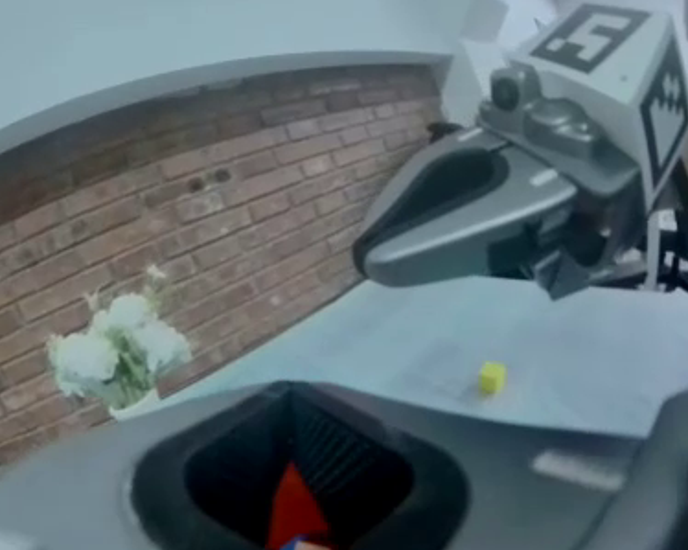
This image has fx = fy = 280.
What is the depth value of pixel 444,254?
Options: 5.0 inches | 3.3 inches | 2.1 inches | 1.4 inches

5.0 inches

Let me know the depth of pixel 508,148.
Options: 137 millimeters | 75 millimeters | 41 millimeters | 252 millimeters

137 millimeters

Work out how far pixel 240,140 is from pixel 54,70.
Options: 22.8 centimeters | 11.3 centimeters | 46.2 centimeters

46.2 centimeters

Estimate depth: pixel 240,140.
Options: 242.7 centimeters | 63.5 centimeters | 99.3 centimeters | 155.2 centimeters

63.5 centimeters

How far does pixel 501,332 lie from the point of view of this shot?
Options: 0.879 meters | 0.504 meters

0.504 meters

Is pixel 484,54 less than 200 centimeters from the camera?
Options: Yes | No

Yes

